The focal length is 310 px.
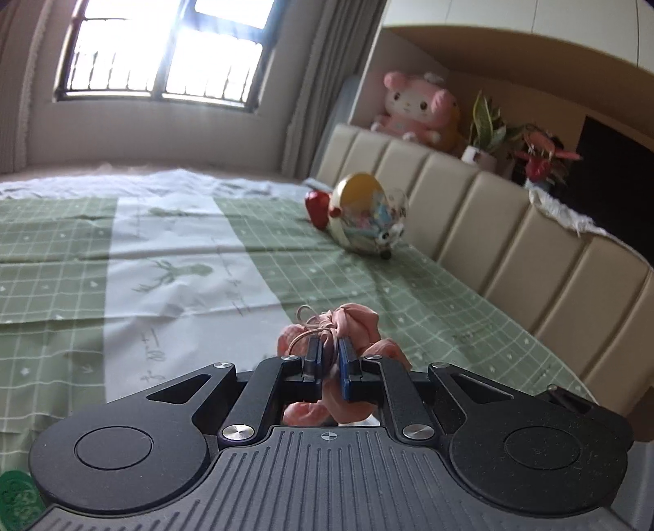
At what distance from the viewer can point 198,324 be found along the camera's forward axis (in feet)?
1.404

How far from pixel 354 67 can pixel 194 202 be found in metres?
1.690

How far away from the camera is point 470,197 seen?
2.631ft

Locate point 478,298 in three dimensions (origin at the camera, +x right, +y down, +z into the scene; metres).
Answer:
(0.397, 0.076, 0.747)

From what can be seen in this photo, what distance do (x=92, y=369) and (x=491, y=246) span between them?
89.4cm

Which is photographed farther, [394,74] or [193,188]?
[394,74]

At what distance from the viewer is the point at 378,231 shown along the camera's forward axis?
805 millimetres

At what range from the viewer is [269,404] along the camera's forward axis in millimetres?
74

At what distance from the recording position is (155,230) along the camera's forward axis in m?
0.620

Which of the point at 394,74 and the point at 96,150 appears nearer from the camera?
the point at 394,74

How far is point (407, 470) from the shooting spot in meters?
0.048

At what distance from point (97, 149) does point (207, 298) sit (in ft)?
5.383

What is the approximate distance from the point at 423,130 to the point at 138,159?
159.6cm

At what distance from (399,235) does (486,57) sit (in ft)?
3.355

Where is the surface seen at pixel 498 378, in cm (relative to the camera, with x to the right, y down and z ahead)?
(33.0, 21.1, 50.6)

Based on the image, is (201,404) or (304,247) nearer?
(201,404)

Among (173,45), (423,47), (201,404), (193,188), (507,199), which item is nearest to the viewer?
(201,404)

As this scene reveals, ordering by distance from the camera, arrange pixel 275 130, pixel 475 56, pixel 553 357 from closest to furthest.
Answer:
pixel 553 357 → pixel 475 56 → pixel 275 130

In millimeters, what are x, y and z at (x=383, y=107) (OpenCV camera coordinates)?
(264, -789, 1324)

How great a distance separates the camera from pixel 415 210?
0.953 meters

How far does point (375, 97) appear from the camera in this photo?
127.8 cm

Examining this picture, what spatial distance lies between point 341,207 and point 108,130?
1596mm

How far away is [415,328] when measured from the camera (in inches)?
22.80
